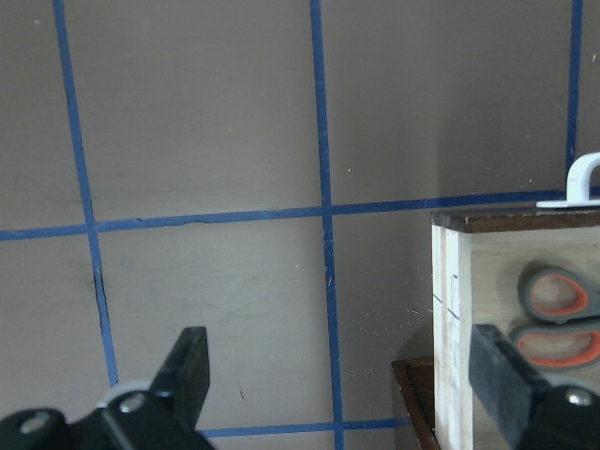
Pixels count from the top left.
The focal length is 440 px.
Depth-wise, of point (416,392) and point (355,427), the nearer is point (416,392).
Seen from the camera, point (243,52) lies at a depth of 41.2cm.
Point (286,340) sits 46.2cm from the camera.
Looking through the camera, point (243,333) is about 46.1cm away.
